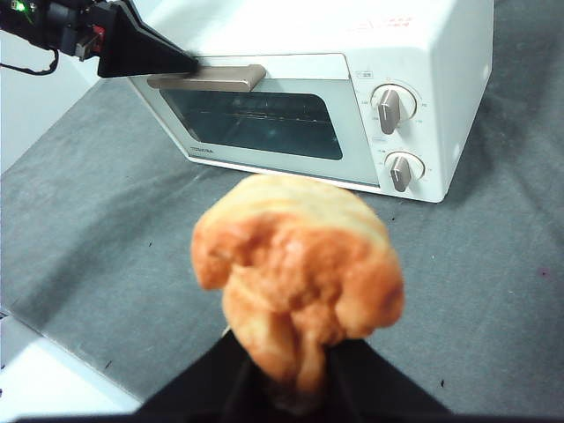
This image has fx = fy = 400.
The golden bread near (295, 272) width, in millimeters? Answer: 43 mm.
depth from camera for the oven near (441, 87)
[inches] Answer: 12.0 in.
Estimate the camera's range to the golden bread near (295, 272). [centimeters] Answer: 7.9 cm.
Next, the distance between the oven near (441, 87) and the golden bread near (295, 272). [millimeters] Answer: 275 mm.
